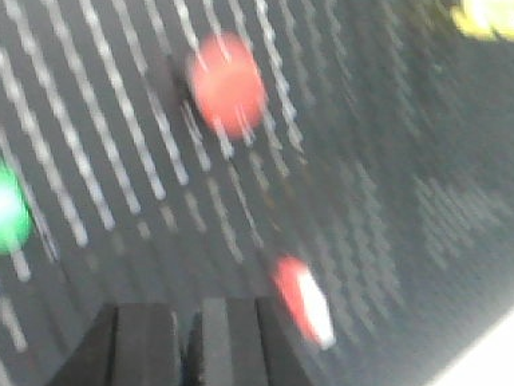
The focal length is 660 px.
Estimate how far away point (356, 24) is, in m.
0.40
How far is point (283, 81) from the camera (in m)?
0.38
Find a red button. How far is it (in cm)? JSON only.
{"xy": [224, 73], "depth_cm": 32.7}
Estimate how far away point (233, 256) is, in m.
0.39
